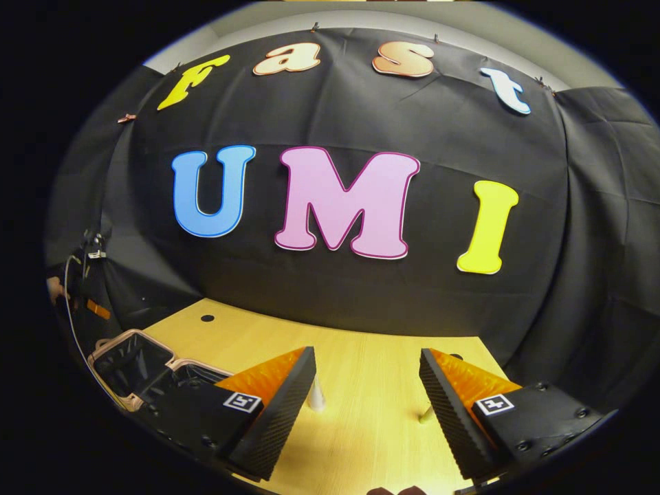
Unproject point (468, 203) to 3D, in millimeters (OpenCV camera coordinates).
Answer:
(360, -137, 483)

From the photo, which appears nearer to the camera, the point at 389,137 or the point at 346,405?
the point at 346,405

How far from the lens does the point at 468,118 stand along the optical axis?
1.407ft

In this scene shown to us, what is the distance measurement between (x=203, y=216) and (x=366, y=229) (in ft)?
1.63

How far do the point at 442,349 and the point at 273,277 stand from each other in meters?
0.58

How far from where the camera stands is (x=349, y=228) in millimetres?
551

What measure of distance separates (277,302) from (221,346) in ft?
0.83

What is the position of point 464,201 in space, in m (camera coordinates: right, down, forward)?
(0.347, -0.144, 0.483)

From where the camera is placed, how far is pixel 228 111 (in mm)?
516

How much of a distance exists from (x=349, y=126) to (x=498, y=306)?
2.519 feet

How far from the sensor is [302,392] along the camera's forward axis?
0.10 m

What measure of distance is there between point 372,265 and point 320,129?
443mm

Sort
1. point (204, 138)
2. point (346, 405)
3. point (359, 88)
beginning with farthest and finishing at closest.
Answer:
point (204, 138) → point (359, 88) → point (346, 405)

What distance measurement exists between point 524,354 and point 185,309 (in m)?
1.36

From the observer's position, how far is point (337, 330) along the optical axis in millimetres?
675

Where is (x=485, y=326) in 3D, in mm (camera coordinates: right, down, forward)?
(515, 310, 557)

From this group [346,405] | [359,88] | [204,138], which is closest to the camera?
[346,405]

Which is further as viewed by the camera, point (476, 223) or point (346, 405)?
point (476, 223)

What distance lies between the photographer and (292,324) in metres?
0.70

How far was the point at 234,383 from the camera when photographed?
0.09 metres

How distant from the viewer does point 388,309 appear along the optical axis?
60.5cm

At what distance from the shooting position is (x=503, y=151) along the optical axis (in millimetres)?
427
